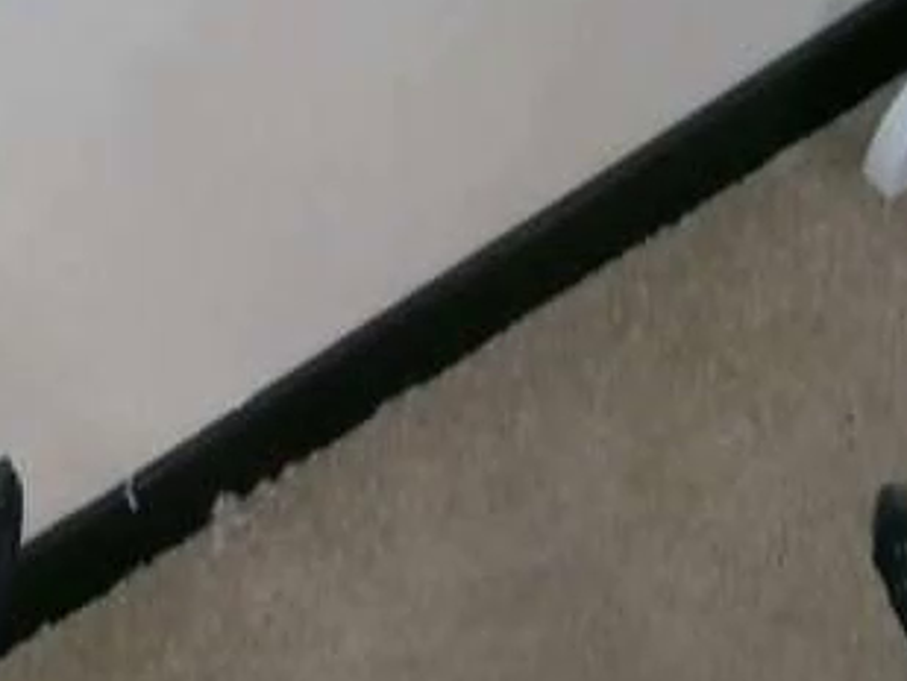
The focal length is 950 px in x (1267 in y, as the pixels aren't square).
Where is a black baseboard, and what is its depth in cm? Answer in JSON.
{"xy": [852, 57], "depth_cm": 61.1}
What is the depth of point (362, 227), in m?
0.56
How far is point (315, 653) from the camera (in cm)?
55.6
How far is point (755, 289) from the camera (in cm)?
58.4
